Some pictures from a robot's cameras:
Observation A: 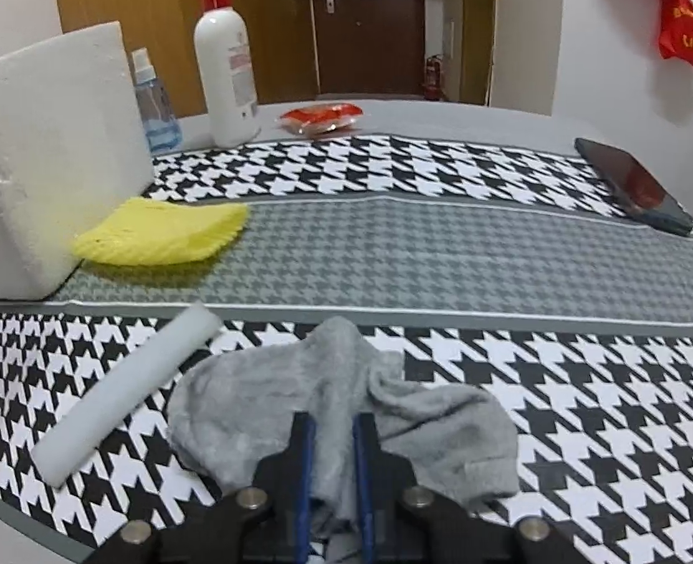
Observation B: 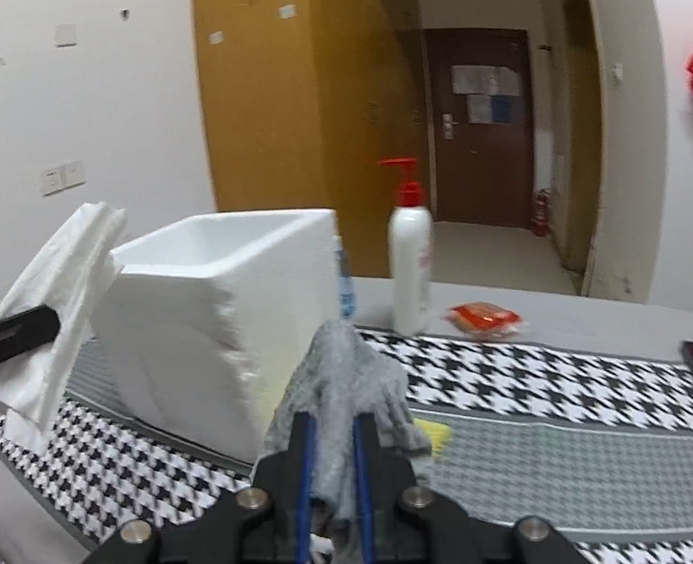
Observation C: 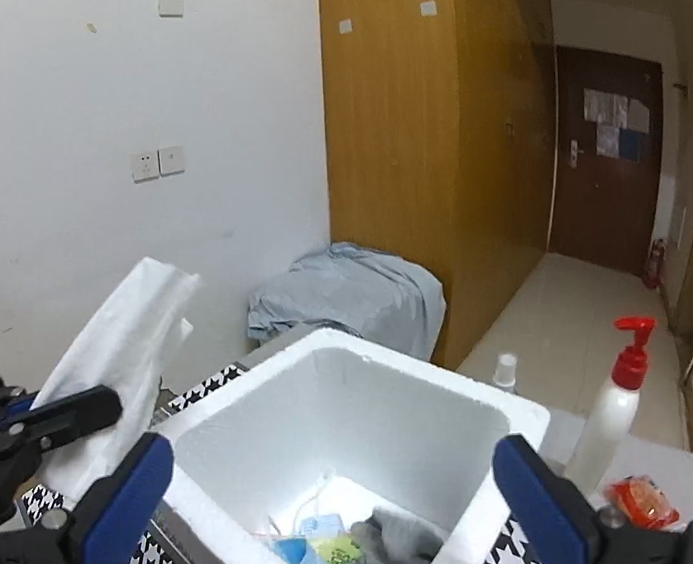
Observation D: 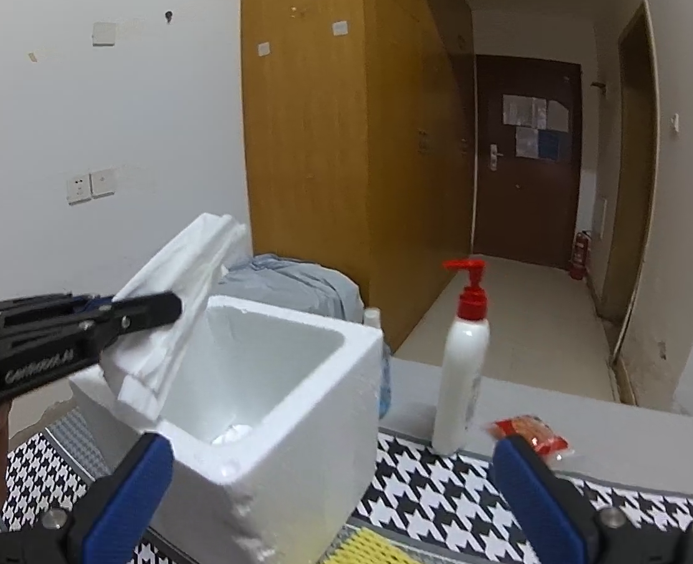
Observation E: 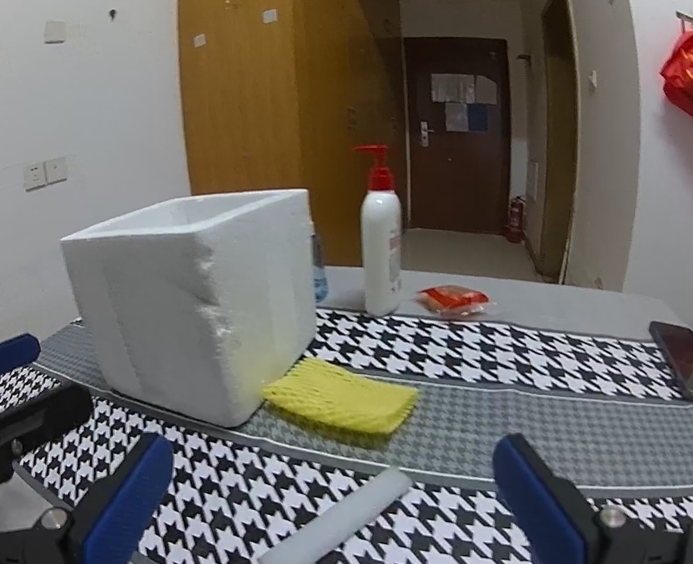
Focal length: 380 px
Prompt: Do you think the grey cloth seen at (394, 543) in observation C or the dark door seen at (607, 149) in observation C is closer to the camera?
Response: the grey cloth

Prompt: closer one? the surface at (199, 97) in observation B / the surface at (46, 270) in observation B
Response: the surface at (46, 270) in observation B

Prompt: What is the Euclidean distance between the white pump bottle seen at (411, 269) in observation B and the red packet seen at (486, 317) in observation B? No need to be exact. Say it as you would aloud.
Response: ten centimetres

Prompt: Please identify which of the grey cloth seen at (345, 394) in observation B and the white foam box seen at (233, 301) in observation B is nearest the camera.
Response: the grey cloth

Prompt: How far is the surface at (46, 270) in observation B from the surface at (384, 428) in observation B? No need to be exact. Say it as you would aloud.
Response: seventeen centimetres

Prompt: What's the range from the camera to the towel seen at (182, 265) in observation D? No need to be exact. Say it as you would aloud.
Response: twenty centimetres

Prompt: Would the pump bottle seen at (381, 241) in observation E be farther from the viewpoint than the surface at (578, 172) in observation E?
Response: no

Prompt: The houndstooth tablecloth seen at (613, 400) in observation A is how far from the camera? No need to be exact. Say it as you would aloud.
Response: thirteen centimetres

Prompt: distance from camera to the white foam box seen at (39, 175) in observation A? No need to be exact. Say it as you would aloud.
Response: seventeen centimetres

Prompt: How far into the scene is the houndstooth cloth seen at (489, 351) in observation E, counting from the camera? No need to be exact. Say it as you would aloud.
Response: thirty-six centimetres

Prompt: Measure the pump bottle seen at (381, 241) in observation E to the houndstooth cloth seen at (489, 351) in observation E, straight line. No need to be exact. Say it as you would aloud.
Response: sixteen centimetres

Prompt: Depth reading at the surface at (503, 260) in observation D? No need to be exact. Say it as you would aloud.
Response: three hundred fifty-four centimetres

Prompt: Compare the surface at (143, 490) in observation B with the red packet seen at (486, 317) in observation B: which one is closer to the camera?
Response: the surface at (143, 490) in observation B

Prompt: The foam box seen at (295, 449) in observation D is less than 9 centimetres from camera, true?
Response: no

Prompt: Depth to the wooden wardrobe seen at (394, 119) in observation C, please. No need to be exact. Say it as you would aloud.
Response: one hundred thirty centimetres

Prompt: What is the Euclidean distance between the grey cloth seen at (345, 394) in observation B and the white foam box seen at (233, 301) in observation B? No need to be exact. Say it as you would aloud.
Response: thirteen centimetres

